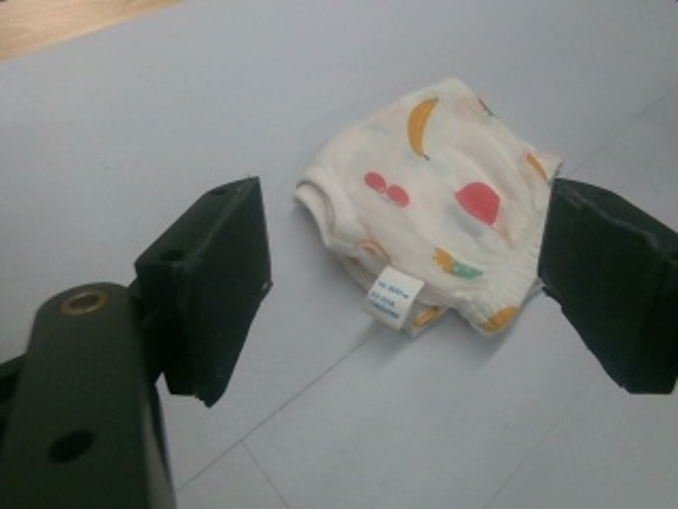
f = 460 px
the depth at the spot at pixel (43, 83)? Use a full sentence.
In this image, the depth of the spot at pixel (43, 83) is roughly 31.3 cm.

How much is the distance from the spot at pixel (407, 469) to the spot at pixel (541, 183)? Use a full sentence.
Measured point to point, the spot at pixel (407, 469) and the spot at pixel (541, 183) are 17.9 cm apart.

Please report the distance between the lens and the spot at pixel (541, 183). Use a full sentence.
The spot at pixel (541, 183) lies at roughly 26.9 cm from the camera.

How much distance separates the camera from the spot at pixel (452, 244)? Use a full sentence.
Seen from the camera, the spot at pixel (452, 244) lies at a depth of 24.5 cm.

What is the depth value of the spot at pixel (496, 471)? Use a full sentence.
Seen from the camera, the spot at pixel (496, 471) lies at a depth of 20.4 cm.

